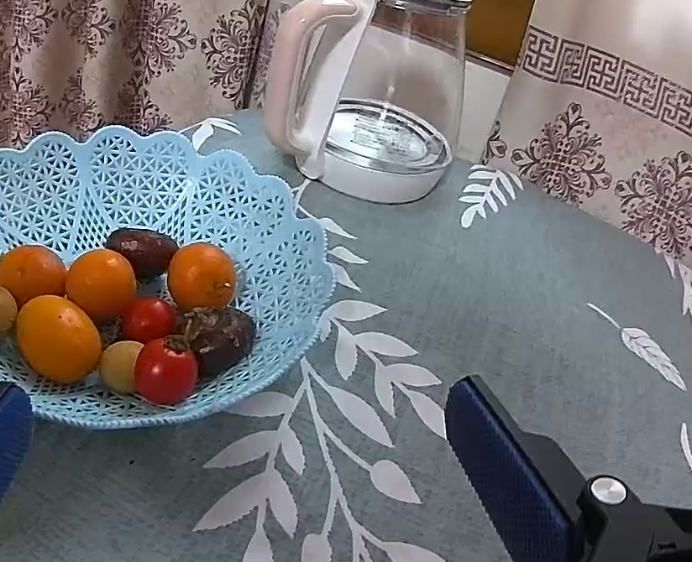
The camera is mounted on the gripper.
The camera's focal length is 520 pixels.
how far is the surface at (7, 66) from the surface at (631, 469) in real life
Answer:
~110 centimetres.
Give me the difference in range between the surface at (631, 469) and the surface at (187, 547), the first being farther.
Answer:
~9 centimetres.
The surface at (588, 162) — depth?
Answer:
~57 centimetres.
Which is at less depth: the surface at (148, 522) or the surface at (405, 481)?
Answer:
The surface at (148, 522).
